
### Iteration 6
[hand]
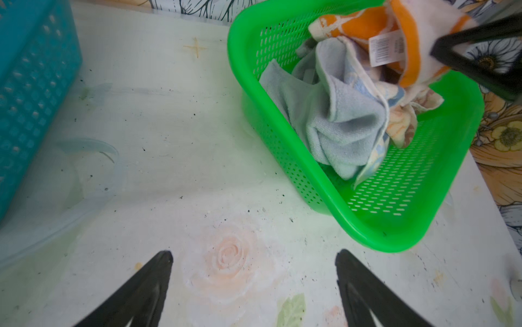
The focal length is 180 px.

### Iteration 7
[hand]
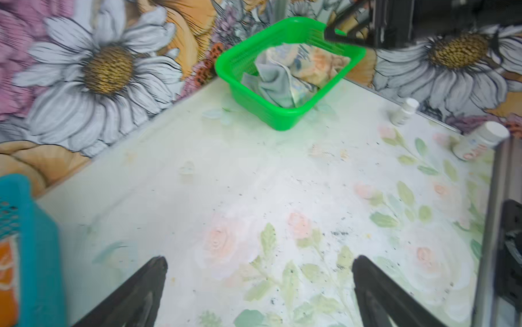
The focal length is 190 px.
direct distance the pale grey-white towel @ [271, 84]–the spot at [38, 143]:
0.471 meters.
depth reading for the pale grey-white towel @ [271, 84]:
0.438 meters.
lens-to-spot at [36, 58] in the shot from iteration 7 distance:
0.303 meters.
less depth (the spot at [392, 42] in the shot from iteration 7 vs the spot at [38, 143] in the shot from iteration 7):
The spot at [392, 42] in the shot from iteration 7.
